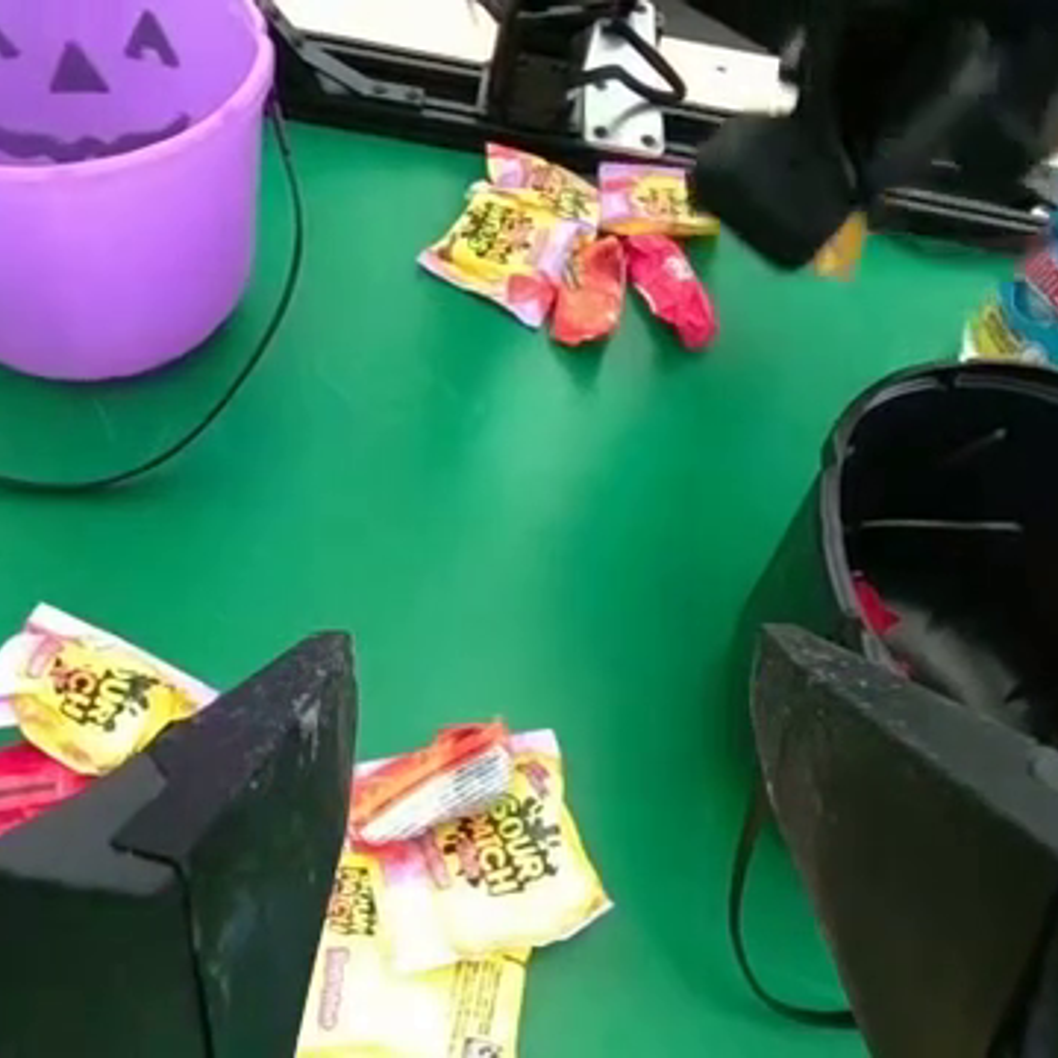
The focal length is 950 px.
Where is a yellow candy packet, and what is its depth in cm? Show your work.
Pixel: (492, 883)
Opposite edges: (382, 890), (575, 826)
Span in the image = √((575 - 382)² + (890 - 826)²) = 203 px
Physical span ≈ 7.3 cm
Distance = focal length · physical span / span in the image = 950 · 7.3 / 203 = 34.2 cm
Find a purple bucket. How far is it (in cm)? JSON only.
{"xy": [39, 127], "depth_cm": 46.9}
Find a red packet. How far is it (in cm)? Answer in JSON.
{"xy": [674, 292], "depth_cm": 51.4}
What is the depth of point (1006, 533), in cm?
38.5
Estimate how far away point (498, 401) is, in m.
0.47
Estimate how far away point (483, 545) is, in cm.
42.4
